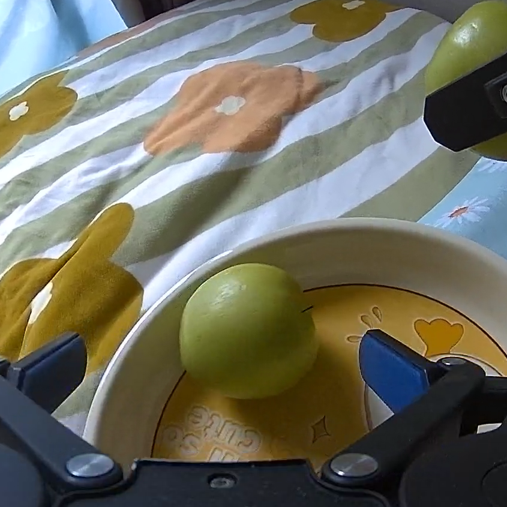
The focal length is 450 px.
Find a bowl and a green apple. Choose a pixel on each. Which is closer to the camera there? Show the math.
Bowl: at (407, 256), depth: about 18.8 cm
Green apple: at (247, 332), depth: about 15.2 cm
Compare the depths: 15.2 < 18.8
Closer to the camera: green apple
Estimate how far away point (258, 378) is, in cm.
15.5
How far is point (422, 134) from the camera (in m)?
0.523
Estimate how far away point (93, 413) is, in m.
0.163
